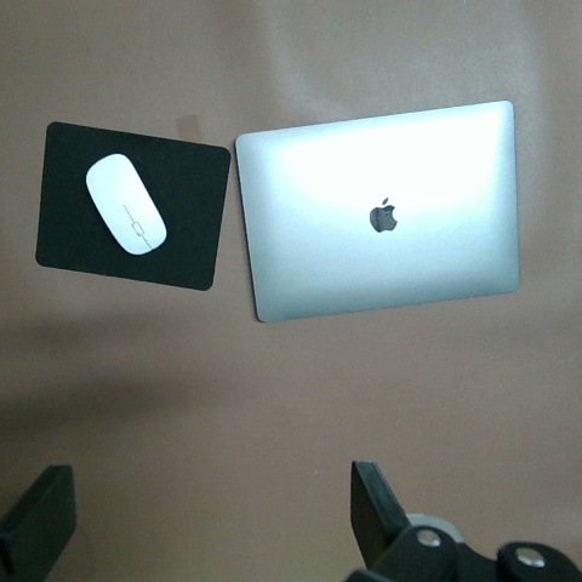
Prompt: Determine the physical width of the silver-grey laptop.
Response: For the silver-grey laptop, the width is 21.0 centimetres.

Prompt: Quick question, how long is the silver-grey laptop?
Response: The longest measurement of the silver-grey laptop is around 30.2 centimetres.

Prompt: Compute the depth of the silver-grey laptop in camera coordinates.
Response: The camera sees the silver-grey laptop at a depth of 52.3 centimetres.

